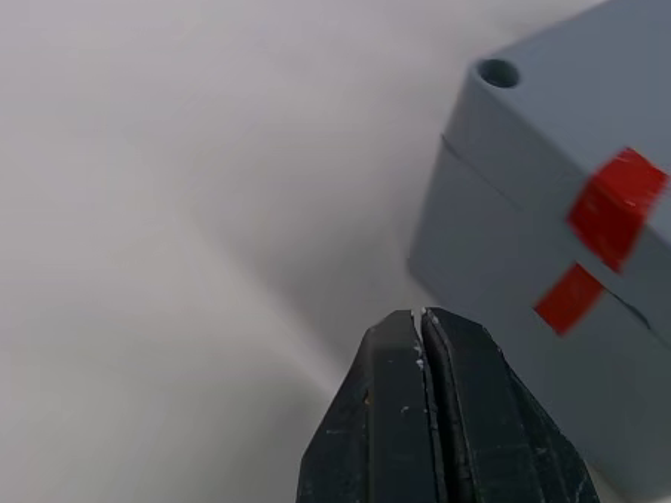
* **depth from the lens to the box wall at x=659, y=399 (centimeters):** 9.9
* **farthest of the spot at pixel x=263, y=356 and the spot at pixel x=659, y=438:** spot at pixel x=263, y=356
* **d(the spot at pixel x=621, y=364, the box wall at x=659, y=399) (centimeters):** 0.9
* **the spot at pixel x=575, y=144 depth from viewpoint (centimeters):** 9.3
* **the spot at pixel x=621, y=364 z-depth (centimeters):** 10.2
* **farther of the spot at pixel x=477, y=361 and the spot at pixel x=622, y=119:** spot at pixel x=622, y=119
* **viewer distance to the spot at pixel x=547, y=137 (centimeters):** 9.3
